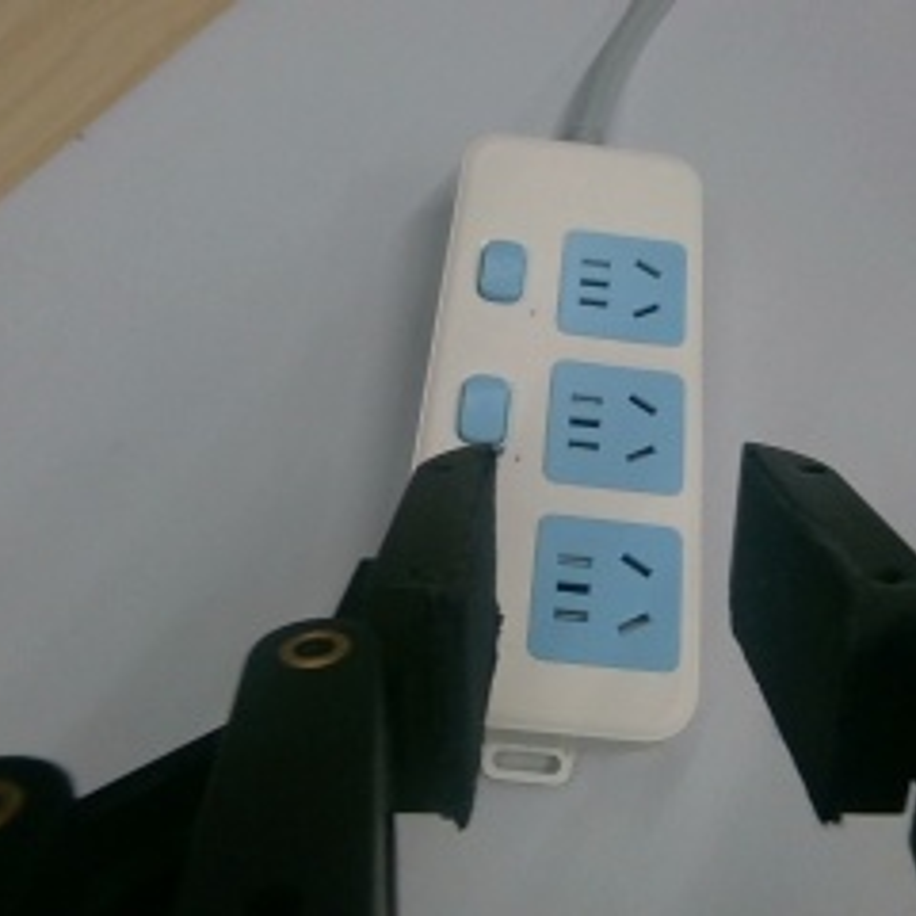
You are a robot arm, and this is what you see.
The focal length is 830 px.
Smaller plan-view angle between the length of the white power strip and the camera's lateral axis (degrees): 83
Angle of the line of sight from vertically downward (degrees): 23
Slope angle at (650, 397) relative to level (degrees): 1
